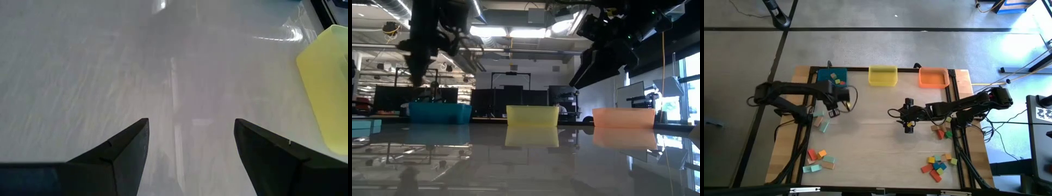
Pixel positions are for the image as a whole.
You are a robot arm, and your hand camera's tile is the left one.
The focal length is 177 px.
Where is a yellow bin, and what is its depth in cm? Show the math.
Location: (325, 82)
Opposite edges: (322, 32), (322, 136)
Apparent size = 136 - 32 = 104 px
Physical size ~ 15.6 cm
Distance from the camera = focal length * physical size / apparent size = 177 * 15.6 / 104 = 26.5 cm
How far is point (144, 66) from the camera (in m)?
0.231
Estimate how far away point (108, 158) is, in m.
0.061
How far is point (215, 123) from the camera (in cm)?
22.3
